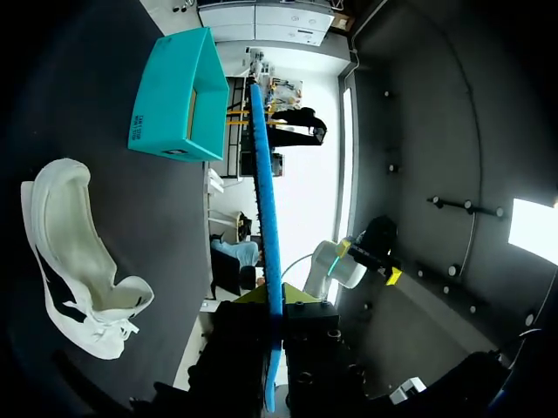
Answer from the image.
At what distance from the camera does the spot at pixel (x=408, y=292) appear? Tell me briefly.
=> It's about 184 cm away.
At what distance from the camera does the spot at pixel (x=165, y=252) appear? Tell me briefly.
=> It's about 46 cm away.
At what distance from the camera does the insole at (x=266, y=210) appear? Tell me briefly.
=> It's about 8 cm away.
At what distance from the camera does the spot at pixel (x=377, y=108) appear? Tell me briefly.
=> It's about 268 cm away.
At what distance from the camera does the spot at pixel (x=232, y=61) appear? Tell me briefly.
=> It's about 202 cm away.
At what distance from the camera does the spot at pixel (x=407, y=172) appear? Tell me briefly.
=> It's about 238 cm away.
